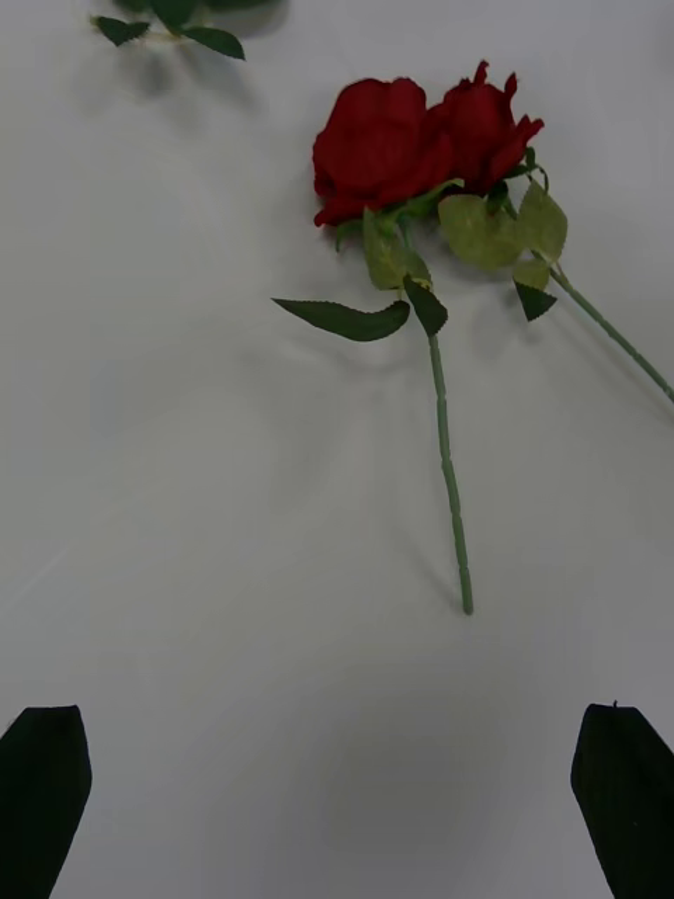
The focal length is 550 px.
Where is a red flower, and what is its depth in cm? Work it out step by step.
Position in the image: (372, 145)
Endpoints: (349, 86), (390, 203)
Size in the image = √((390 − 349)² + (203 − 86)²) = 124 px
Real size ≈ 6.7 cm
Depth = focal length × real size ÷ size in the image = 550 × 6.7 ÷ 124 = 29.7 cm
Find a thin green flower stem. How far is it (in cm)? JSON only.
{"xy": [466, 592], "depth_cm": 32.3}
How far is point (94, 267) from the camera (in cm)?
29.2
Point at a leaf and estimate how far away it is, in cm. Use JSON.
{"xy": [466, 226], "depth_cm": 34.1}
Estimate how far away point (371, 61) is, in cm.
38.3
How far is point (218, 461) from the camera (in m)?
0.293
